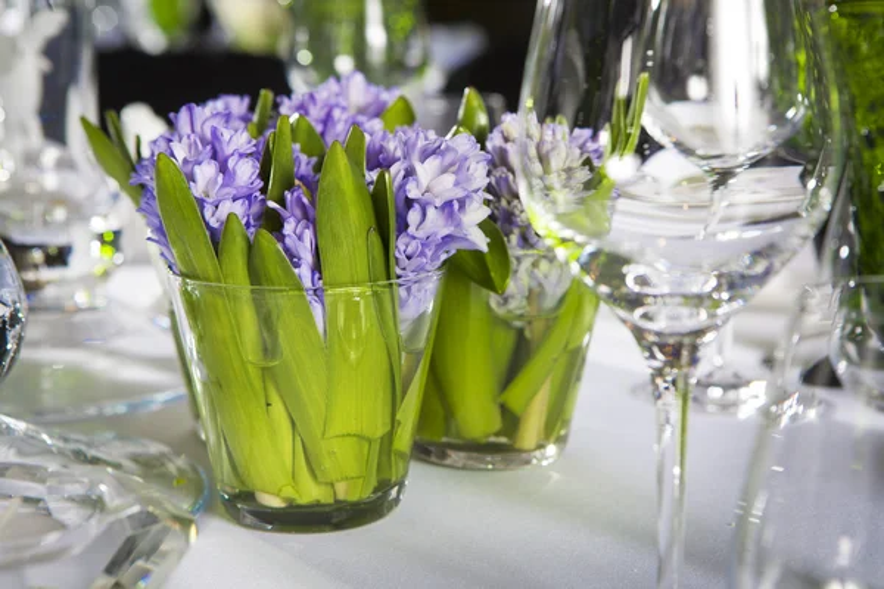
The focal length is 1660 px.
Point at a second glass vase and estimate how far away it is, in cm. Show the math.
Pixel: (506, 368)
Opposite edges: (461, 467), (554, 258)
Size in pixels = √((554 − 461)² + (467 − 258)²) = 229 px
Physical size ≈ 9.1 cm
Depth = focal length × physical size ÷ size in pixels = 1660 × 9.1 ÷ 229 = 66.0 cm
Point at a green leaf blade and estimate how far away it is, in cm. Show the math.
Pixel: (352, 308)
Opposite edges: (338, 143), (367, 438)
Size in pixels = √((367 − 338)² + (438 − 143)²) = 296 px
Physical size ≈ 10.3 cm
Depth = focal length × physical size ÷ size in pixels = 1660 × 10.3 ÷ 296 = 57.8 cm
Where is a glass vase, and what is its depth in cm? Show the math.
Pixel: (307, 396)
Opposite edges: (292, 287), (327, 529)
Size in pixels = √((327 − 292)² + (529 − 287)²) = 245 px
Physical size ≈ 8.7 cm
Depth = focal length × physical size ÷ size in pixels = 1660 × 8.7 ÷ 245 = 58.9 cm
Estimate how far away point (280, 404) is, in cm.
58.3
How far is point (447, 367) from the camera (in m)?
0.655
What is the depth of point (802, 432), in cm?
43.9
